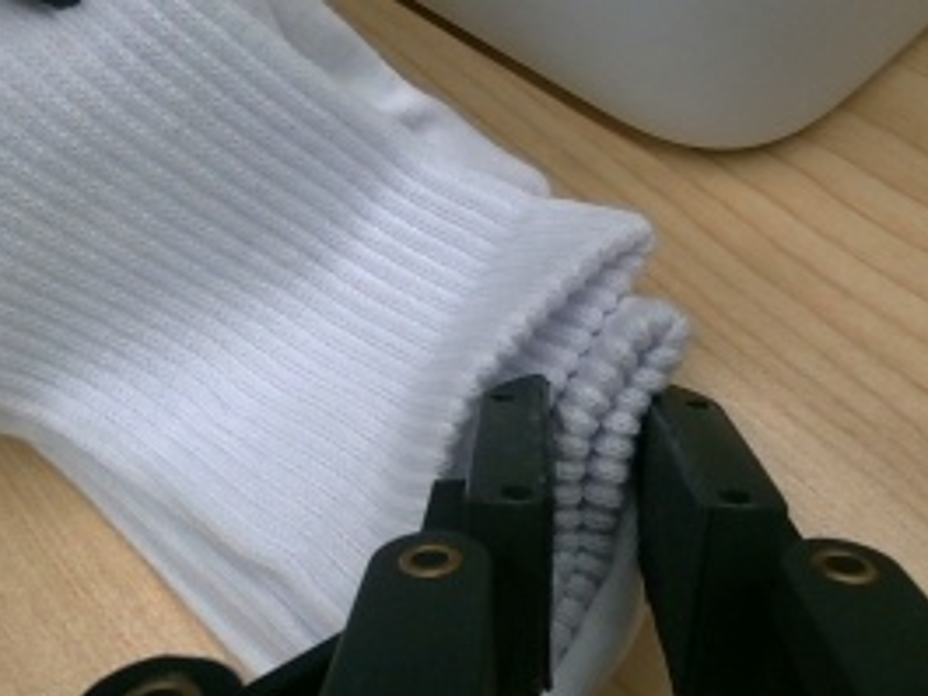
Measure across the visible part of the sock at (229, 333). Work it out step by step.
True span ≈ 8.3 cm
Opposite edges: (113, 522), (390, 72)
Apparent span = √((390 − 113)² + (522 − 72)²) = 528 px
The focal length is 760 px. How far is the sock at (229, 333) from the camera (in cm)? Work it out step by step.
Distance from the camera = focal length × true span ÷ apparent span = 760 × 8.3 ÷ 528 = 11.9 cm
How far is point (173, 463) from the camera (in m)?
0.105
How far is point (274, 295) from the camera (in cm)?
11.7
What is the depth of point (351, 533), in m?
0.099
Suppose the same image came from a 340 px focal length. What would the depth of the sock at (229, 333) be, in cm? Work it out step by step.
Distance from the camera = focal length × true span ÷ apparent span = 340 × 8.3 ÷ 528 = 5.3 cm
